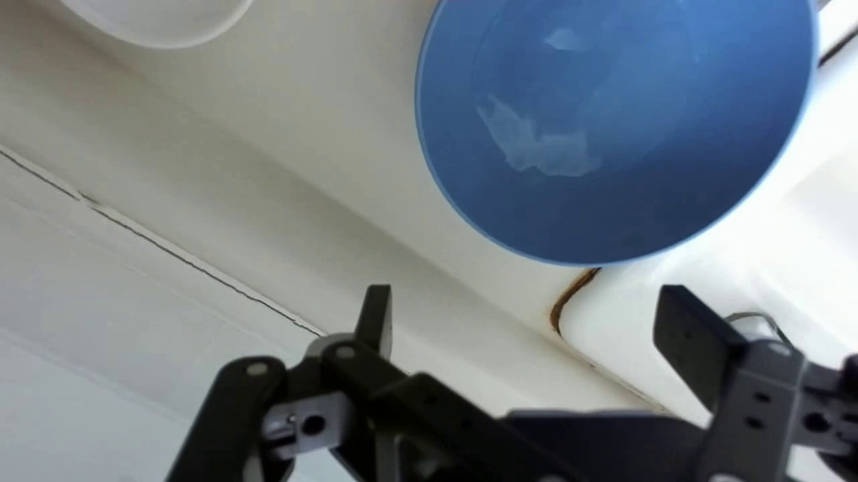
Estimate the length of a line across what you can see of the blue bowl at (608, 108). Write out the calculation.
Actual size ≈ 17.0 cm
Opposite edges: (419, 132), (791, 132)
Apparent size = 791 − 419 = 372 px
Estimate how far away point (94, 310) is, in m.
0.227
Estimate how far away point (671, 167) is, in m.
0.276
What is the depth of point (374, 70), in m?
0.285
